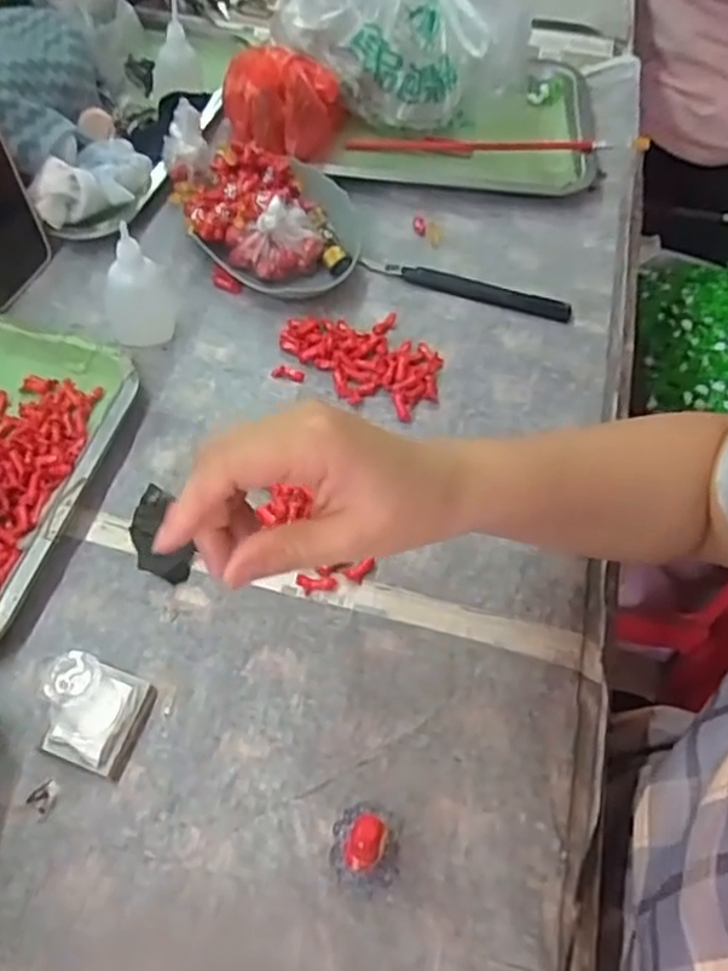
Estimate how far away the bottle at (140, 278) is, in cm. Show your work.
Edges: (125, 223), (125, 347)
True size across the view ≈ 8.6 cm
Size in pixels = 347 - 223 = 124 px
Focal length ≈ 760 px
Distance from the camera = focal length · true size / size in pixels = 760 · 8.6 / 124 = 52.7 cm
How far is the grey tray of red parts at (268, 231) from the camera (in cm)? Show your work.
Edges: (185, 223), (358, 223)
True size across the view ≈ 13.4 cm
Size in pixels = 358 - 185 = 173 px
Distance from the camera = focal length · true size / size in pixels = 760 · 13.4 / 173 = 58.9 cm
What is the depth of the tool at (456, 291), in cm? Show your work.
Edges: (361, 262), (572, 315)
True size across the view ≈ 16.5 cm
Size in pixels = √((572 - 361)² + (315 - 262)²) = 218 px
Distance from the camera = focal length · true size / size in pixels = 760 · 16.5 / 218 = 57.5 cm
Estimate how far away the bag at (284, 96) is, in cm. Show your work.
Edges: (222, 104), (345, 104)
True size across the view ≈ 10.4 cm
Size in pixels = 345 - 222 = 123 px
Distance from the camera = focal length · true size / size in pixels = 760 · 10.4 / 123 = 64.3 cm
